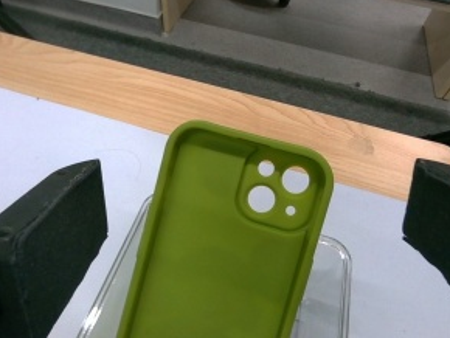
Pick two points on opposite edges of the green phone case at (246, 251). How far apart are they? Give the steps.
Actual span: about 7.6 cm
Endpoints: (145, 224), (310, 268)
Span in pixels = sqrt((310 - 145)^2 + (268 - 224)^2) = 171 px
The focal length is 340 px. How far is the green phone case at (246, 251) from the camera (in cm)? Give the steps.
Distance from the camera = focal length * actual span / span in pixels = 340 * 7.6 / 171 = 15.1 cm
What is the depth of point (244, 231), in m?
0.16
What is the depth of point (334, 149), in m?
0.32
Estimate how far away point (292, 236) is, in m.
0.15
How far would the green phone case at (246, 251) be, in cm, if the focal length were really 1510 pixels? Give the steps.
Distance from the camera = focal length * actual span / span in pixels = 1510 * 7.6 / 171 = 67.1 cm
